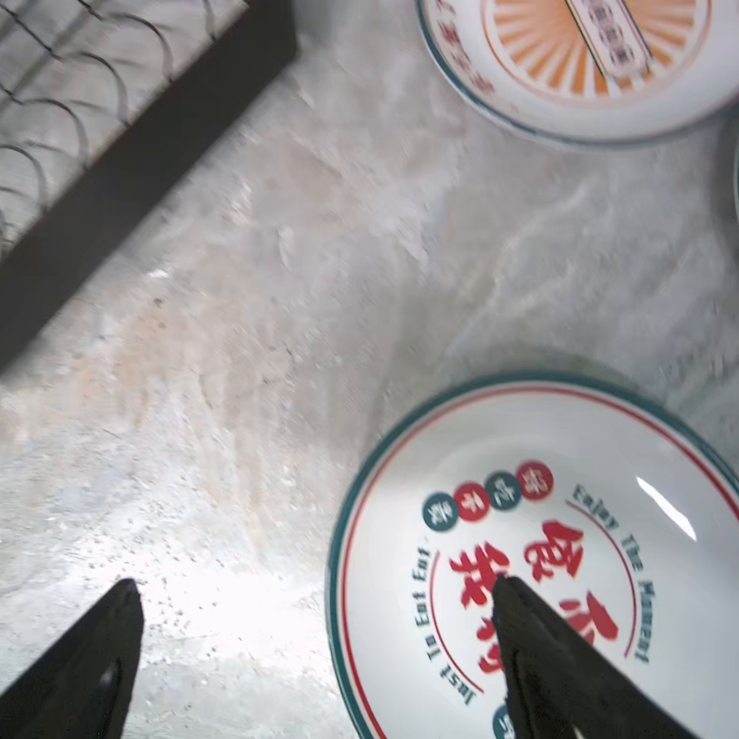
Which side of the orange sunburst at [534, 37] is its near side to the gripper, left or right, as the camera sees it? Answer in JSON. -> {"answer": "left"}
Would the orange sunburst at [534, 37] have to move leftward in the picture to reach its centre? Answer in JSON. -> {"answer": "yes"}
